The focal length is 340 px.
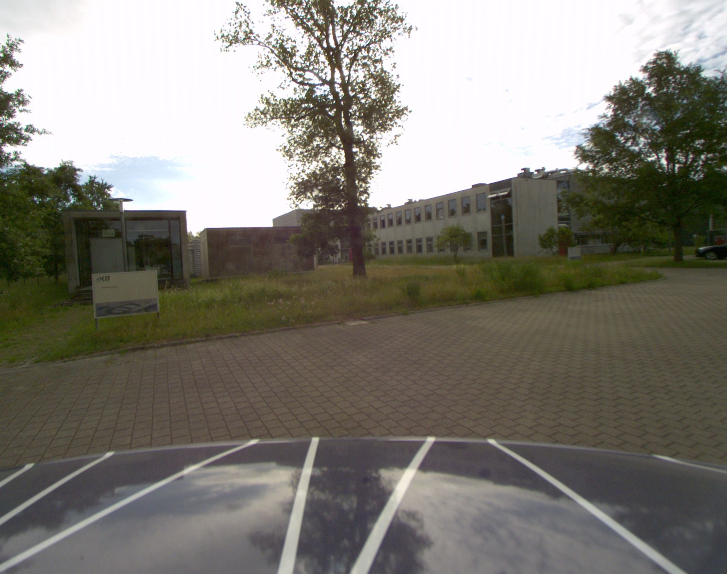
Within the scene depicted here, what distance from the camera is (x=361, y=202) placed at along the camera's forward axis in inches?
692

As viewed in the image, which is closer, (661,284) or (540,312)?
(540,312)

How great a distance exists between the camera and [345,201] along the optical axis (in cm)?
1513

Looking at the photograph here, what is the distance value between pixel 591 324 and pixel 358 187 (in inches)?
407

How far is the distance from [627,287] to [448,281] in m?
5.71

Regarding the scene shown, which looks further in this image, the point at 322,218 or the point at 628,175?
the point at 628,175

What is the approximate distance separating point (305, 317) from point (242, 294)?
481cm

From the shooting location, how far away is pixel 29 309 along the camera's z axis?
10115mm

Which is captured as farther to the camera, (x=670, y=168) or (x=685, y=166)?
(x=670, y=168)

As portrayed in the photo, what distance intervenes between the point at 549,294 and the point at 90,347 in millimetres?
12021

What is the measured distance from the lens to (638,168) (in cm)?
2004

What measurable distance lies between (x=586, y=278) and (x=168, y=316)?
45.6ft

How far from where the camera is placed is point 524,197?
3393 cm

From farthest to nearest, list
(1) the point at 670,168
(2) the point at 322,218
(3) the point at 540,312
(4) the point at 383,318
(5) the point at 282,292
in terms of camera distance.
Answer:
(1) the point at 670,168 > (2) the point at 322,218 > (5) the point at 282,292 > (3) the point at 540,312 > (4) the point at 383,318

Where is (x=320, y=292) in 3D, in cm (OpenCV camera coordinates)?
(-158, 17, 1176)

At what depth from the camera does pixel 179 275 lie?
66.7 feet

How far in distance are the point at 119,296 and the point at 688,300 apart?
1432cm

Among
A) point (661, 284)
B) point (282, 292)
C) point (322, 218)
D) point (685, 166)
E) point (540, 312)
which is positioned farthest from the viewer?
point (685, 166)

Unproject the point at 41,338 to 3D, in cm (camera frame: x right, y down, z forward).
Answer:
(-776, 126, 729)

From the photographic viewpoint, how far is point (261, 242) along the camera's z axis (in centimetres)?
2600

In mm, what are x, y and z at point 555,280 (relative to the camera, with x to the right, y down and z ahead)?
(6273, -276, 12488)

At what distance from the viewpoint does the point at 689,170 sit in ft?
63.8

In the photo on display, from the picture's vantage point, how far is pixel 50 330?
8383 mm
